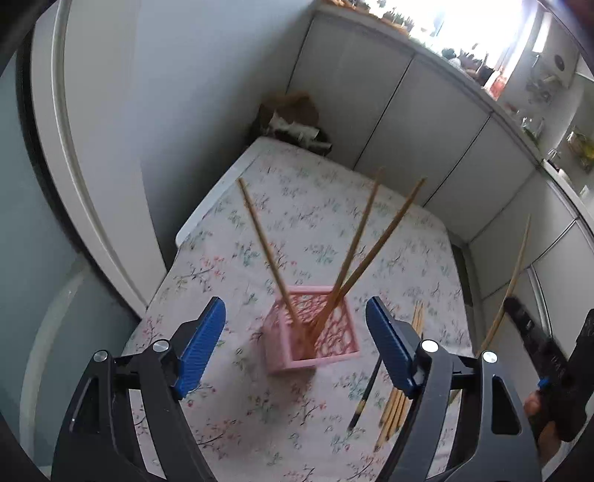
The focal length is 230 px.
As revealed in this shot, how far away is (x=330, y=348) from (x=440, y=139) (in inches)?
36.51

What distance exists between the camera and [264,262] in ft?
1.103

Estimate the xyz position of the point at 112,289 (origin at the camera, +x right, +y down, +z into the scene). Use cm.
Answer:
(-19.2, 4.8, 17.5)

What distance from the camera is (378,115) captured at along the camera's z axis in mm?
768

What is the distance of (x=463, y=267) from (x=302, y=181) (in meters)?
1.092

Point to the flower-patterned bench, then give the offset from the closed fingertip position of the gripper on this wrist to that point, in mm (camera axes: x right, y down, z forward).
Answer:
(319,223), offset (41, -72, 289)

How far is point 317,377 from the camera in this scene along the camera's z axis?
0.840 feet

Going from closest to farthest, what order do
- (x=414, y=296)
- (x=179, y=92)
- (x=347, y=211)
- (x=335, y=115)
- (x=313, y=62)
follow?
1. (x=179, y=92)
2. (x=414, y=296)
3. (x=347, y=211)
4. (x=313, y=62)
5. (x=335, y=115)

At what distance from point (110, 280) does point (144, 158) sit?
232 mm

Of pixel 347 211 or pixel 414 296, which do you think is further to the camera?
pixel 347 211

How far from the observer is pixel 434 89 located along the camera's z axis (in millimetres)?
606

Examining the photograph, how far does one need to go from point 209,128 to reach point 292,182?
0.771 feet

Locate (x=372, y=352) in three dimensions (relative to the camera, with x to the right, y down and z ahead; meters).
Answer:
(0.111, 0.163, 0.299)

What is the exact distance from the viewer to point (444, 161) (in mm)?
800

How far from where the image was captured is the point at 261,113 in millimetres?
659

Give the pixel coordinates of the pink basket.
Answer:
(312,330)

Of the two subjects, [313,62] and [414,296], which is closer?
[414,296]

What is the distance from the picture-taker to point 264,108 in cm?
64.7

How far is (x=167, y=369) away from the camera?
0.200 feet
